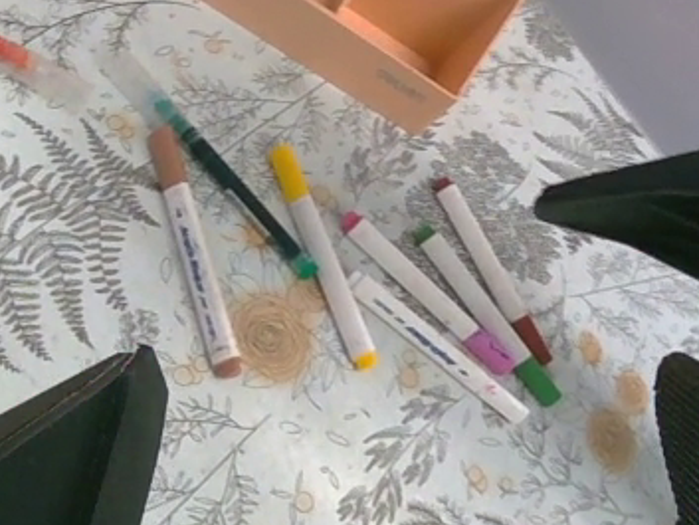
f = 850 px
In this image, the depth of the spot at (x=696, y=397) is roughly 4.8 inches.
The image puts the spot at (x=474, y=129) at a depth of 21.3 inches.
Of the spot at (x=373, y=191) and the spot at (x=8, y=84), the one sitting further away is the spot at (x=373, y=191).
Compared with the spot at (x=646, y=238), the spot at (x=292, y=480) is farther from the lens by 5.8 inches.
The range from the camera to the spot at (x=301, y=169) is 18.0 inches.
Measured in 3D, the distance from the spot at (x=301, y=169) to the spot at (x=696, y=397) is 13.8 inches.
